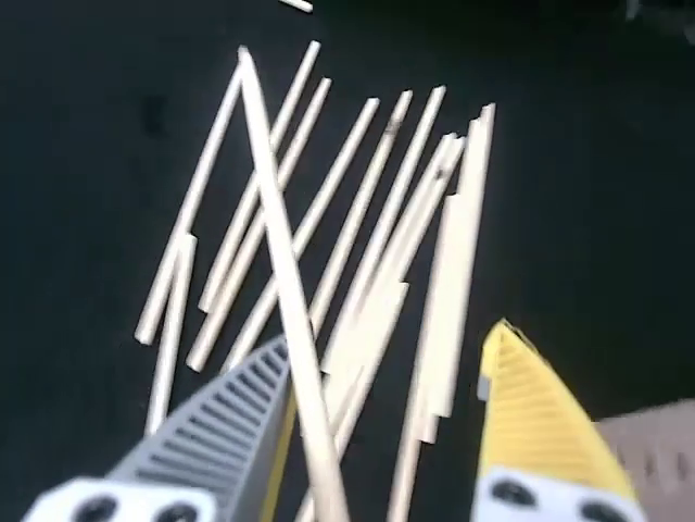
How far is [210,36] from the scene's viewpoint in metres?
0.337

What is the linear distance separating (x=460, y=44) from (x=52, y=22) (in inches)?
10.99

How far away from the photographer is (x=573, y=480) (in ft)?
0.262

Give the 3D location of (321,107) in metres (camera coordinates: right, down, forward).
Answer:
(-0.009, -0.094, 0.315)

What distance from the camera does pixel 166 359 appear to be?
0.798 ft

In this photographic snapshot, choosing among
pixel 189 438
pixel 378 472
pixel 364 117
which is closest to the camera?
pixel 189 438

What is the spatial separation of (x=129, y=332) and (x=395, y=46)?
249 millimetres

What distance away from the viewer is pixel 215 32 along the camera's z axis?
13.34 inches

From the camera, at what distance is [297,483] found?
0.733ft

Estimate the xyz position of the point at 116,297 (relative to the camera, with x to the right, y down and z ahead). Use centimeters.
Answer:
(-11.3, 2.2, 25.6)

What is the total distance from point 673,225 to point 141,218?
30.6 centimetres

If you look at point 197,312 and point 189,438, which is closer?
point 189,438

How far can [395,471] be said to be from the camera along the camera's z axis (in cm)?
22.6

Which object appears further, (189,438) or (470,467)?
(470,467)

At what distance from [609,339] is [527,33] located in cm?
22.0

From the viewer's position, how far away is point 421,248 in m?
0.274

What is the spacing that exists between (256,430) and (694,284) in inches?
11.11

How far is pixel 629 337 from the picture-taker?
0.848 feet

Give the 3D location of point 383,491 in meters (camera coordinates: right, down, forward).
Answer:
(0.022, 0.106, 0.223)

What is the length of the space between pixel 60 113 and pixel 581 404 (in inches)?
13.19

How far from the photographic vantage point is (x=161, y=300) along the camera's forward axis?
0.840 feet

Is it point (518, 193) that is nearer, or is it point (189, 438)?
point (189, 438)

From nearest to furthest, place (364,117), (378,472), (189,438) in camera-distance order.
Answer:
(189,438)
(378,472)
(364,117)
